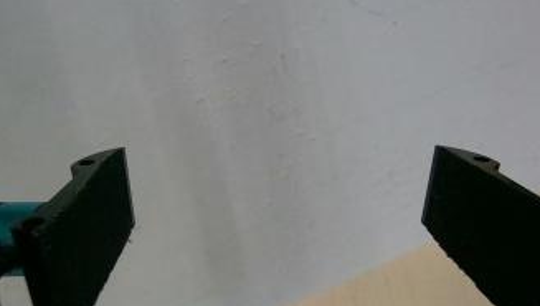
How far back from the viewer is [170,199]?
24.8cm

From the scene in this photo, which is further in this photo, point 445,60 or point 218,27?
point 445,60

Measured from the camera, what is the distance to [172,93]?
0.24 meters

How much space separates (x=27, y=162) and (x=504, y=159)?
386 mm

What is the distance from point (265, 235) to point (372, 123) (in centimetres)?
12.1

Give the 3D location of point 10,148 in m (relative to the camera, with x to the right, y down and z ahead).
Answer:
(-0.166, -0.003, 0.216)

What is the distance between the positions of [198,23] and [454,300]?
1.051 ft

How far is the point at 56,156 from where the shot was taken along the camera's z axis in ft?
0.73

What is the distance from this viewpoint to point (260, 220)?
0.27 m

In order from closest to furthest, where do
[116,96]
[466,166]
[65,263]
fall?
[65,263], [466,166], [116,96]

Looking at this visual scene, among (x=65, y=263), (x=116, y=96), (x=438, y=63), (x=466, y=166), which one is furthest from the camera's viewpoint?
(x=438, y=63)

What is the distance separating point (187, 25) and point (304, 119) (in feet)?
0.35

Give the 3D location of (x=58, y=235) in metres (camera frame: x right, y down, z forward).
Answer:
(-0.041, 0.016, 0.065)

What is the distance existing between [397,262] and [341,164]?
0.10m

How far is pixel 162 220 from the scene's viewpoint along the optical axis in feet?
0.81

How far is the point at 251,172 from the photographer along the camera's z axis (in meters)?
0.27

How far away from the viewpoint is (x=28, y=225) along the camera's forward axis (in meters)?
0.06

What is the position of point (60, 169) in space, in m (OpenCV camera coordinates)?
(-0.139, 0.011, 0.225)

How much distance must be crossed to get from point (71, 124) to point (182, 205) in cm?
9.2

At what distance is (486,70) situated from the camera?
1.048 feet

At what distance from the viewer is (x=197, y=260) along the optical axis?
257 mm

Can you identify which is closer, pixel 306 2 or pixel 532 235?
pixel 532 235

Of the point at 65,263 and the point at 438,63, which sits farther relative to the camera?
the point at 438,63
